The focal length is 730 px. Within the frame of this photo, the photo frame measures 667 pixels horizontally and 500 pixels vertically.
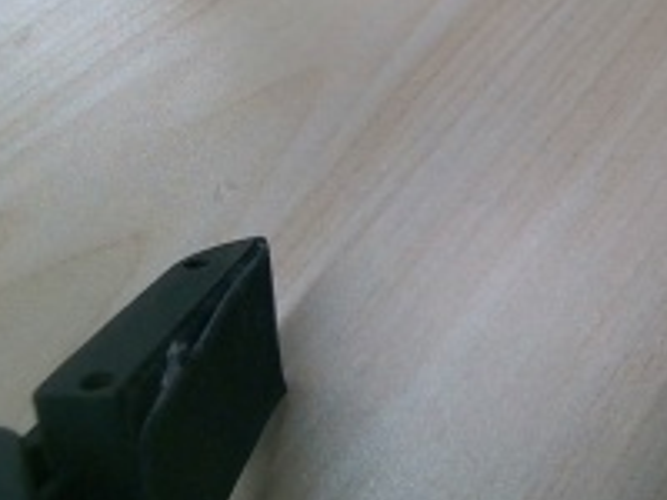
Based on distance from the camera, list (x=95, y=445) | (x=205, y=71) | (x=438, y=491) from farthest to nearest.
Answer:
(x=205, y=71), (x=438, y=491), (x=95, y=445)

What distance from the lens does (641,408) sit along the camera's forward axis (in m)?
0.097

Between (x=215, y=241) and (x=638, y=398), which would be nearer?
(x=638, y=398)

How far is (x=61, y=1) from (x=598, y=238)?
0.114 m

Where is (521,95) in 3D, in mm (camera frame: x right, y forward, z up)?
(34, 125, 28)

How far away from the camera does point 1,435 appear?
70 mm

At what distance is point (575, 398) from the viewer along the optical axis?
99mm

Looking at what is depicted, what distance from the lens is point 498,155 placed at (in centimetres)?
12.0

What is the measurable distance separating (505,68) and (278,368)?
6.7cm

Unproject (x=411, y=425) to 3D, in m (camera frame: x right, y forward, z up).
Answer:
(0.011, 0.102, -0.025)

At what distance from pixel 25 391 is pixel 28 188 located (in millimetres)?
36

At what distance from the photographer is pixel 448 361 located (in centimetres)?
10.5

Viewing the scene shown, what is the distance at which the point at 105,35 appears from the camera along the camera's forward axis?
5.80 inches

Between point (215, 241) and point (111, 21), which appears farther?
point (111, 21)

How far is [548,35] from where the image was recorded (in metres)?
0.131

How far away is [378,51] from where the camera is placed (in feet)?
0.443

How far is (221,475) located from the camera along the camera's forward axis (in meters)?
0.081

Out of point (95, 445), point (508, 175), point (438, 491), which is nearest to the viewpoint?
point (95, 445)

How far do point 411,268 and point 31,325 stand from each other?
58 mm

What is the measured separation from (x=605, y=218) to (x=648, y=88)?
29 mm

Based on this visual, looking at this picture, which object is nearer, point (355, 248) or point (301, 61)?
point (355, 248)

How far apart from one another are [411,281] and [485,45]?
0.050m

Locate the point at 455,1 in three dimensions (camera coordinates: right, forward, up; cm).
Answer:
(2.4, 13.8, 4.8)
